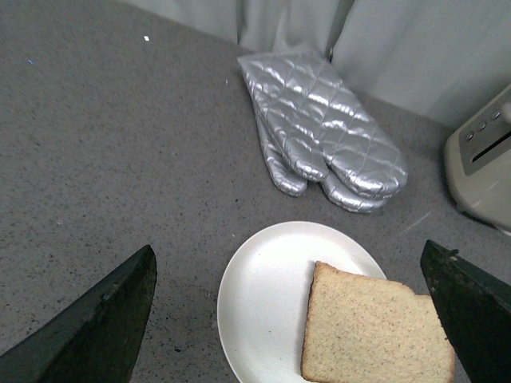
From the wrist cam's point of view, where is the bread relative to the gripper's aim, horizontally and vertically, in centimetres? No need to be exact. Return JSON. Use signs: + is right and down.
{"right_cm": 11, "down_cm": 20}

